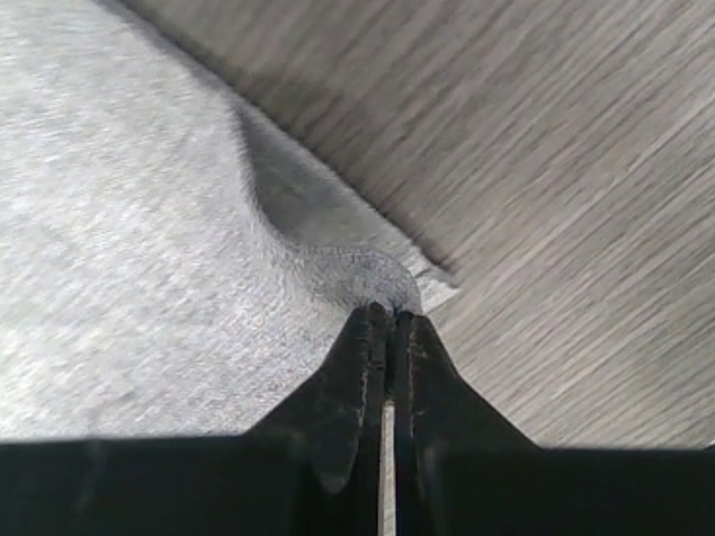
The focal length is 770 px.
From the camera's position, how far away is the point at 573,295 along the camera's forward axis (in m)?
0.170

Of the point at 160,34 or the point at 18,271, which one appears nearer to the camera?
the point at 160,34

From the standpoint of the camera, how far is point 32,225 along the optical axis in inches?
6.82

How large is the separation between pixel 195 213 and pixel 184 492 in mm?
125

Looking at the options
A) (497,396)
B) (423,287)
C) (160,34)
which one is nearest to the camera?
(160,34)

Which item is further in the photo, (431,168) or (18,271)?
(18,271)

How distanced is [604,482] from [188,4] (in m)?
0.126

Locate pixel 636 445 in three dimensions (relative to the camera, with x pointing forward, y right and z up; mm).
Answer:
(200, 74, -47)

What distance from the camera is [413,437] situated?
0.085m

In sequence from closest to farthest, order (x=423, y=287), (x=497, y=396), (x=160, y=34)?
(x=160, y=34) → (x=423, y=287) → (x=497, y=396)

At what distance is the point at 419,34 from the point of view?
13.6 cm

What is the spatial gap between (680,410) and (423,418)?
12.5 centimetres

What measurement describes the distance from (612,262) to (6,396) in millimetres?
160

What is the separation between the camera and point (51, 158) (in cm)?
16.2

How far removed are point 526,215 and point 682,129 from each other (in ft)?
0.115

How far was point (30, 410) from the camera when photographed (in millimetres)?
213

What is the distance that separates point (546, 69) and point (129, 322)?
112 millimetres

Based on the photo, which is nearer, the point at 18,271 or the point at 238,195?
the point at 238,195

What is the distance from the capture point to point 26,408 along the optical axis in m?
0.212

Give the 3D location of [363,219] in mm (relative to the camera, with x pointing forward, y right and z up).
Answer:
(162, 2, 10)

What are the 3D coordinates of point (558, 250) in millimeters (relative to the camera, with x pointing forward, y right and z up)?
(163, 44, 4)

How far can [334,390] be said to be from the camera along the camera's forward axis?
102mm

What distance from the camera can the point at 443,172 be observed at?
0.503 ft
